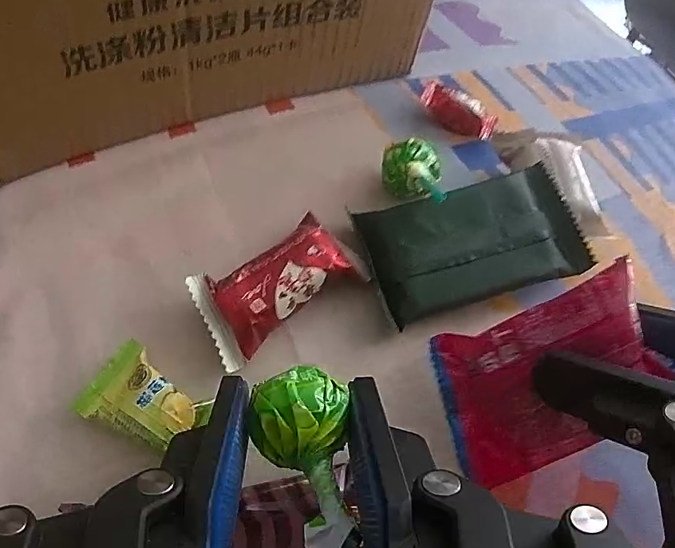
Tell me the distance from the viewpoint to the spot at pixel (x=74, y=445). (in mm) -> 136 mm
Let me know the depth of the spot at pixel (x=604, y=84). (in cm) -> 30.1 cm
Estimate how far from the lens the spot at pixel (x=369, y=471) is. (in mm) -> 88 mm
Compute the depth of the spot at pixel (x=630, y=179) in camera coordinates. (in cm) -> 24.5 cm
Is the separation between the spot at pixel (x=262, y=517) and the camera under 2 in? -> No
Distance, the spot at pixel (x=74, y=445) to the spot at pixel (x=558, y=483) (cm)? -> 16.5 cm
